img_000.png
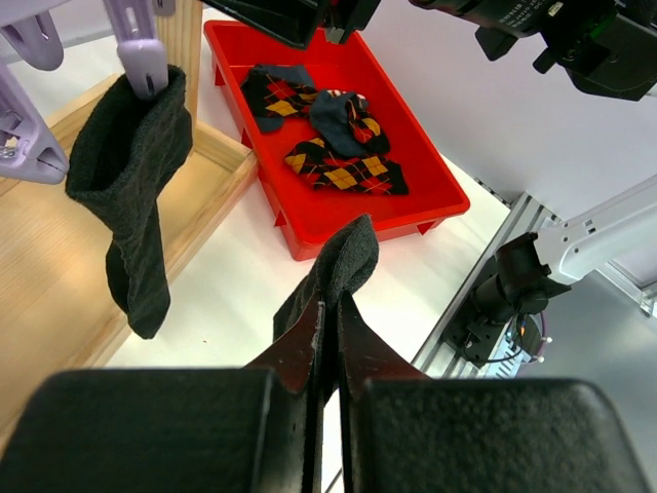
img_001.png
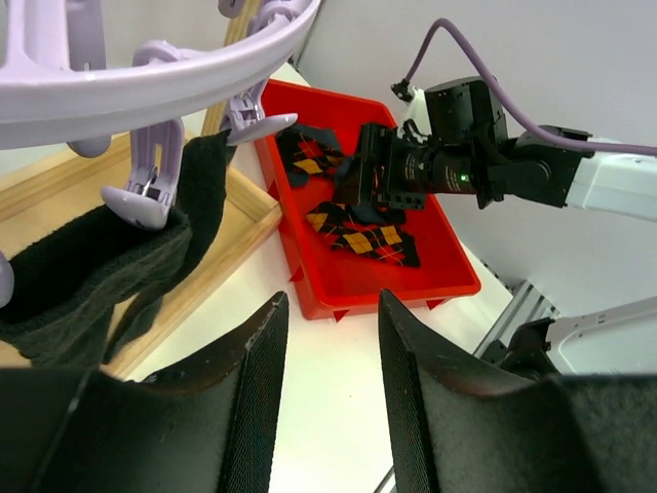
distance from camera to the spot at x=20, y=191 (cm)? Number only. 44
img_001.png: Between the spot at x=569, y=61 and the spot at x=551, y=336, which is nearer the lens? spot at x=551, y=336
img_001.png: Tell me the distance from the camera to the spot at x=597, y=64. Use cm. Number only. 61
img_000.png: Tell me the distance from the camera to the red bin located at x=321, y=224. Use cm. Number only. 59
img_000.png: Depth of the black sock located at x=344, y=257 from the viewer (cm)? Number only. 14
